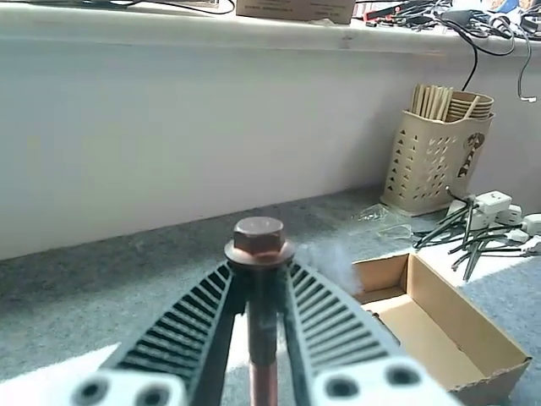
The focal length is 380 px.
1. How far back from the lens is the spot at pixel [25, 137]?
39.7 cm.
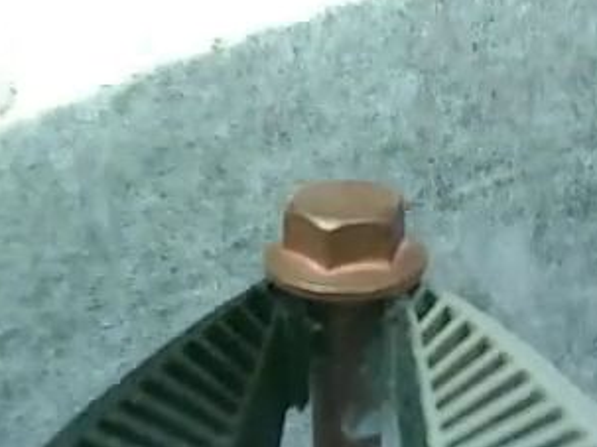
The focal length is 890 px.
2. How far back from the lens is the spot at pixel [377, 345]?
11.8 cm.
